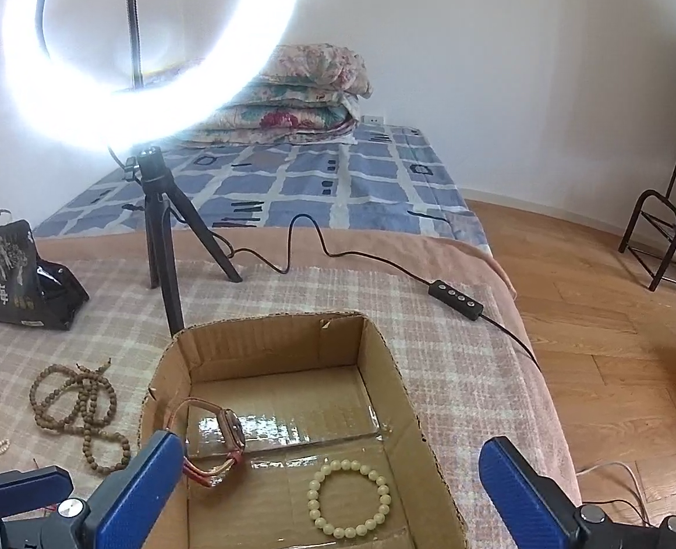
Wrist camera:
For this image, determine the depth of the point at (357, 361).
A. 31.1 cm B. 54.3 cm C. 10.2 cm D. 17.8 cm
A
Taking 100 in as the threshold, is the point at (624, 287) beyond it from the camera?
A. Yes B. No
B
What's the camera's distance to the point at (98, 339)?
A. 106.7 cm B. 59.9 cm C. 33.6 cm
C
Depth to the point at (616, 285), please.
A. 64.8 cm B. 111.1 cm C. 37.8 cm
B
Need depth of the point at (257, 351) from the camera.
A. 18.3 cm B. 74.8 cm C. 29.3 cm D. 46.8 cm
C
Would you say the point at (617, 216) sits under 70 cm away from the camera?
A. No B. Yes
A
